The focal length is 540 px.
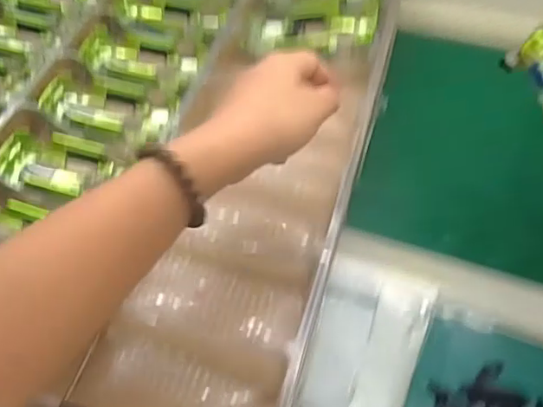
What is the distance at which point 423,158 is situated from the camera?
1.974ft

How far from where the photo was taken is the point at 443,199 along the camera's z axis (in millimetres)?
588

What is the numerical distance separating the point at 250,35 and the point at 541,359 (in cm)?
40.1

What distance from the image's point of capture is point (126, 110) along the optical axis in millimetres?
517

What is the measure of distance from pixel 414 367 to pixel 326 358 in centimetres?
6.1

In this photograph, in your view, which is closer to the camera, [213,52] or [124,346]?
[124,346]

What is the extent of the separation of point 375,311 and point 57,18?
0.466m

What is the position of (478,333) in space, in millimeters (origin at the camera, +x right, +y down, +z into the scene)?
(143, 95, 408)

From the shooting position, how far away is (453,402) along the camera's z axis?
37.6 centimetres

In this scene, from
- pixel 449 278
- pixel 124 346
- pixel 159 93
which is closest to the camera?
pixel 124 346

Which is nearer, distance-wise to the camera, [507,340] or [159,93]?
[507,340]

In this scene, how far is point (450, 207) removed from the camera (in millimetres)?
584

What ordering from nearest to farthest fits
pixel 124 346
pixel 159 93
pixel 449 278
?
1. pixel 124 346
2. pixel 449 278
3. pixel 159 93

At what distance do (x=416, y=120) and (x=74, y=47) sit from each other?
0.362 meters

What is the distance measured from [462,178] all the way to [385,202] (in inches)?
2.95

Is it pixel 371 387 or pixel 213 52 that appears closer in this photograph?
pixel 371 387

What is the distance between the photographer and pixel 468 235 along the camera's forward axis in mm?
569

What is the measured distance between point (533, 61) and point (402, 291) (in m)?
0.180

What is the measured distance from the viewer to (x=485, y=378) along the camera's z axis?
1.268ft

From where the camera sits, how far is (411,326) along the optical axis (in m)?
0.411

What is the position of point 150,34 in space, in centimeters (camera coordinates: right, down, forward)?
(-13.2, -17.8, 57.9)

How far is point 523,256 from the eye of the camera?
539 millimetres

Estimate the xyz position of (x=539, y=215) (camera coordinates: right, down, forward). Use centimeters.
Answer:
(23.8, 1.5, 54.3)
